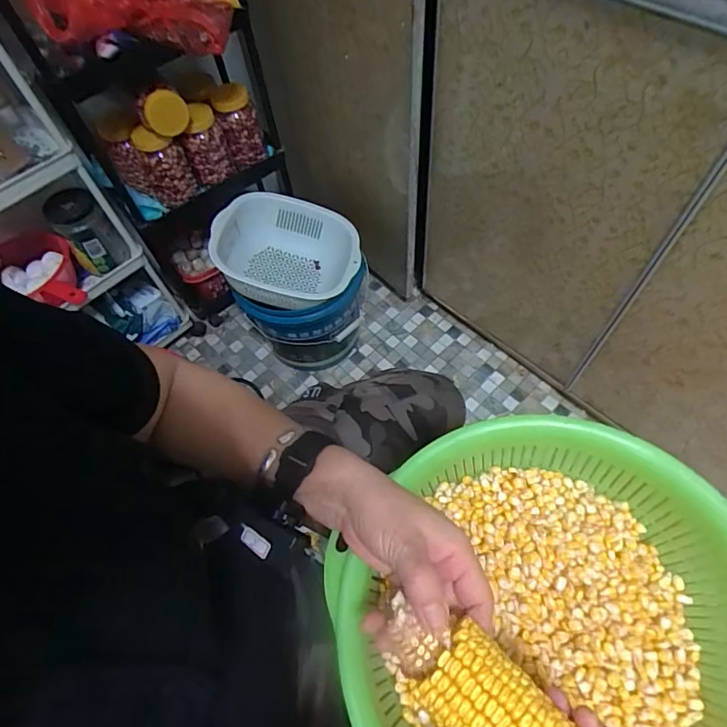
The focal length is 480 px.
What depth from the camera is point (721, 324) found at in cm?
64.0

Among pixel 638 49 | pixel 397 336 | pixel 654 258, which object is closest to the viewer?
pixel 638 49

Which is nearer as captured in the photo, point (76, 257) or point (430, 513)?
point (430, 513)

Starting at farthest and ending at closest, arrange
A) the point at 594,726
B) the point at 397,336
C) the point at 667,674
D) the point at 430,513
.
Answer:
the point at 397,336, the point at 667,674, the point at 430,513, the point at 594,726

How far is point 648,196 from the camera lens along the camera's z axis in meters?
0.60

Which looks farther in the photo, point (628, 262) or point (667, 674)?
point (628, 262)

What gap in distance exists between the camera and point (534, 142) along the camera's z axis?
67.2cm

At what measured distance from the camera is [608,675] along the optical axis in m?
0.37

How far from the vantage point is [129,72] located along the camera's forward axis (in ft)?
2.52

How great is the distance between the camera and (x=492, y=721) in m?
0.25

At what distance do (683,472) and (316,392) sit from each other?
0.39 metres

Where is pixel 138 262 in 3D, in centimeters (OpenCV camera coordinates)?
(-45.0, -20.2, 95.8)

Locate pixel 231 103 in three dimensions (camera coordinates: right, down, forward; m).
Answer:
(-0.254, -0.502, 0.924)

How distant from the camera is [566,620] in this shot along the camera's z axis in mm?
390

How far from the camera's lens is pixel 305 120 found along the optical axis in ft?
3.59

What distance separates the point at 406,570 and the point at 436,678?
5.8 centimetres

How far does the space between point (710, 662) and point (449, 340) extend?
830 millimetres

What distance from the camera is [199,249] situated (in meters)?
1.19

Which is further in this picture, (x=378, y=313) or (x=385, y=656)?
(x=378, y=313)

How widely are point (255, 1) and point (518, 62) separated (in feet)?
1.83

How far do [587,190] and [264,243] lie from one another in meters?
0.64

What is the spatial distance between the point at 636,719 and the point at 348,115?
1022mm

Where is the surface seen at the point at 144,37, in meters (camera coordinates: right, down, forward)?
(-0.329, -0.489, 0.719)
